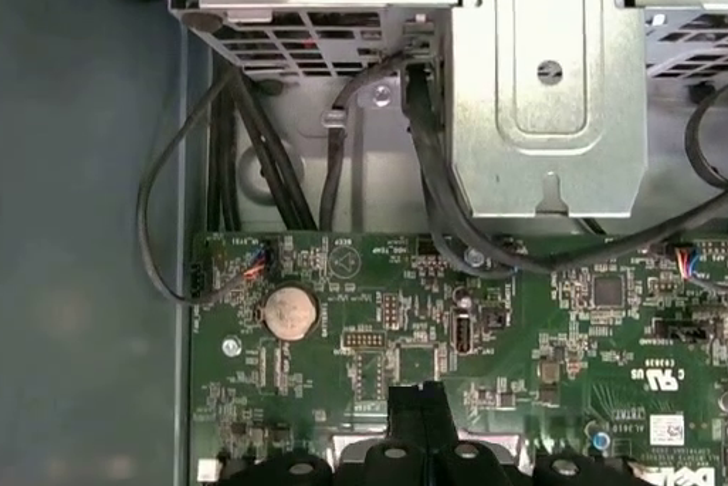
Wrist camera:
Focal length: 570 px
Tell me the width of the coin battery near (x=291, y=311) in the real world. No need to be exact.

About 2 cm.

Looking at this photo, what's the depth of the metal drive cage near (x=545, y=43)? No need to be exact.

About 14 cm.

